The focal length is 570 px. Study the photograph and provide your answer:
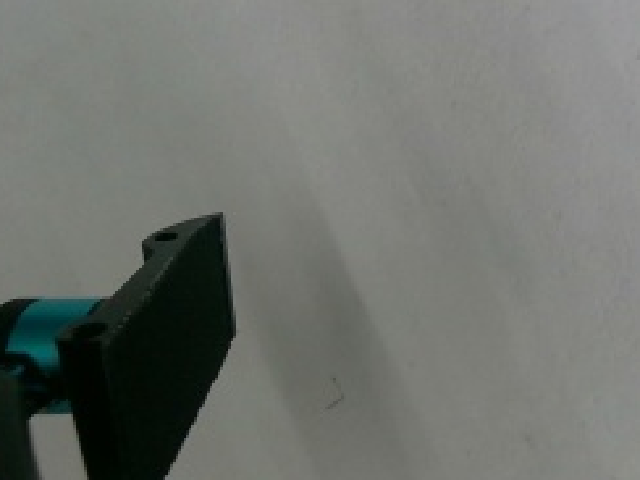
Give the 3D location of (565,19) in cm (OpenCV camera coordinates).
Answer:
(7.0, -6.3, 15.3)

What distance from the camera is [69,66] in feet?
0.504

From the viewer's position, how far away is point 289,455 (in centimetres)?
15.6

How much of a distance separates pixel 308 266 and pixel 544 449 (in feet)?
0.272

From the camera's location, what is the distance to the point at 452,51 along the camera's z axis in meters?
0.153

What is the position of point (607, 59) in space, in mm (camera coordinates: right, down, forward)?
(83, -52, 153)

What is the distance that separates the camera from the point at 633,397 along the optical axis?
6.08 inches

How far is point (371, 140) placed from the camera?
0.505 ft

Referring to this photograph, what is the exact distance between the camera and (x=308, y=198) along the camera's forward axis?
0.154 metres

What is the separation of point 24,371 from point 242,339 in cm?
8.3

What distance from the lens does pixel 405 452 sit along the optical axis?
155 millimetres

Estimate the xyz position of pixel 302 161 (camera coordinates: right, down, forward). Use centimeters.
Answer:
(-0.4, -2.1, 15.4)

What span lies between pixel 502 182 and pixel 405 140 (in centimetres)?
3.0

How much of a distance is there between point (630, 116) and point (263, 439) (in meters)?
0.136

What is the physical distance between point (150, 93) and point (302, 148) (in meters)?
0.042

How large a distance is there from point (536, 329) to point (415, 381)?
3.7 cm

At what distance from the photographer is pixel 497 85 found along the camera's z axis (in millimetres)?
153

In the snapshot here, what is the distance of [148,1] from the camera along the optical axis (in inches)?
6.02
